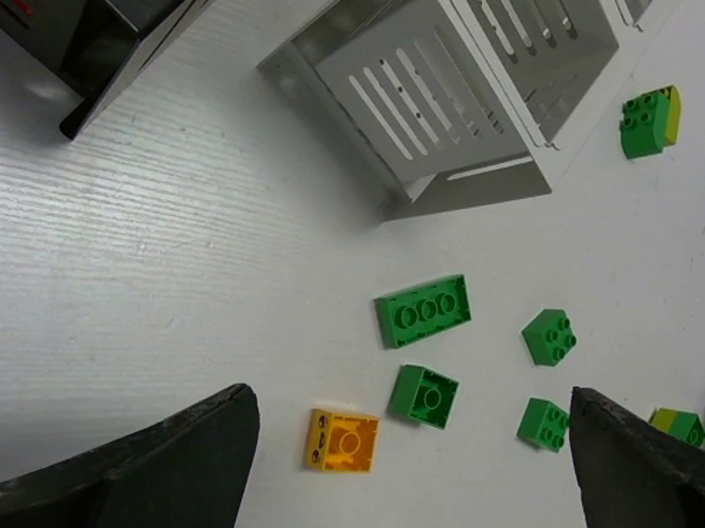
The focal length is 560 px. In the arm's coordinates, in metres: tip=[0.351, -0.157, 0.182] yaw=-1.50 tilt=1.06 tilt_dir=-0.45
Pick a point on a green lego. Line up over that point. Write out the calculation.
Green lego: pixel (418, 312)
Where the gripper would land: (195, 363)
Gap right in the picture ≈ 0.131 m
Gap up in the picture ≈ 0.026 m
Picture right, in the arm's axes = (cos(yaw), sin(yaw)) = (cos(-1.50), sin(-1.50)) = (0.071, -0.997)
Picture up, in the arm's axes = (-sin(yaw), cos(yaw)) = (0.997, 0.071)
Move = gap right × picture right + gap up × picture up = 0.131 × (0.071, -0.997) + 0.026 × (0.997, 0.071) = (0.035, -0.129) m
Target = tip + move = (0.351, -0.157) + (0.035, -0.129) = (0.386, -0.286) m
Length of the move = √(0.035² + (-0.129)²) = 0.134 m
Lined up before the move (within 0.02 m)? 0.134 ≥ 0.02, so no
